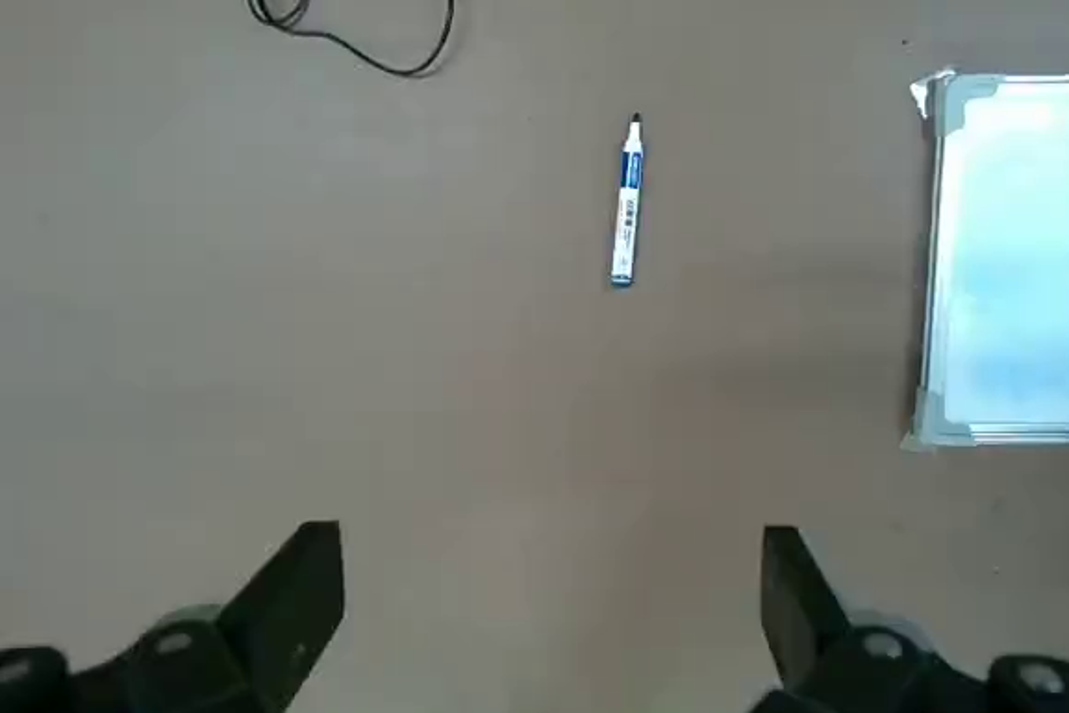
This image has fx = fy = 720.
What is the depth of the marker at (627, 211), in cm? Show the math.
Actual size ≈ 13.6 cm
Edges: (620, 284), (637, 113)
Size in pixels = √((637 - 620)² + (284 - 113)²) = 172 px
Depth = focal length · actual size / size in pixels = 720 · 13.6 / 172 = 56.9 cm
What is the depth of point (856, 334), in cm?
58.9
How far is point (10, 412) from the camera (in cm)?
61.9
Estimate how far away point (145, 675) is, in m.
0.090
